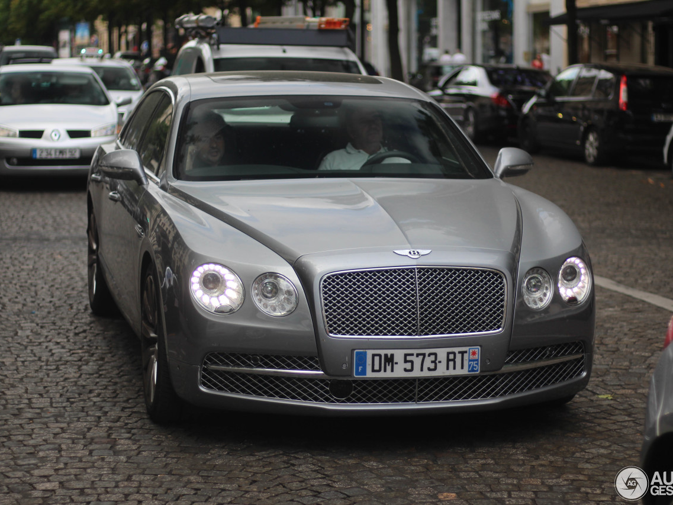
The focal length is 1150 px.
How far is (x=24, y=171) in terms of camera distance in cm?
1399

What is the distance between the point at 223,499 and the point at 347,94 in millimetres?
2673

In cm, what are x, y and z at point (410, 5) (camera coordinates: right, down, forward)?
(296, -989, 4619)

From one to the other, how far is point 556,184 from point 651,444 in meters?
12.6

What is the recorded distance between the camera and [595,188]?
48.8 ft

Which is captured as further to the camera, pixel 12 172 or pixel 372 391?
pixel 12 172

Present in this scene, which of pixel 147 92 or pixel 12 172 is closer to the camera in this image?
pixel 147 92

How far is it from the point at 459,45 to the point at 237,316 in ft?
127

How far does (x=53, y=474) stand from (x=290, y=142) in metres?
2.16

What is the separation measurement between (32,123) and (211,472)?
10.7m

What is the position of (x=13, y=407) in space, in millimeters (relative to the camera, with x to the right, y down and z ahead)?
(-1437, 691, 5117)

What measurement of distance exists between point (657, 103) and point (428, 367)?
14.5m

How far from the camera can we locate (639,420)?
496cm

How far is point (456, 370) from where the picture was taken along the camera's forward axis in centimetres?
440

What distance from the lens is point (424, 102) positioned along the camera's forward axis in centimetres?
621

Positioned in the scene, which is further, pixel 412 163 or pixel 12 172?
pixel 12 172

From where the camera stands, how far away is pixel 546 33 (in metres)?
34.7

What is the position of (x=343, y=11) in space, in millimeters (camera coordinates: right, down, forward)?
(337, -11447, 54758)

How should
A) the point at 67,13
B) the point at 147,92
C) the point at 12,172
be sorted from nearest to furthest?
the point at 147,92
the point at 12,172
the point at 67,13

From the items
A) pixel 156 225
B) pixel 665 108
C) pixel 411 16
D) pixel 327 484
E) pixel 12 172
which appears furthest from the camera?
pixel 411 16

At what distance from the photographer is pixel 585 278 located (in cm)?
473

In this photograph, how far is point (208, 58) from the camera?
13.3m

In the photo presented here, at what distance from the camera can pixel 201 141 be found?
221 inches
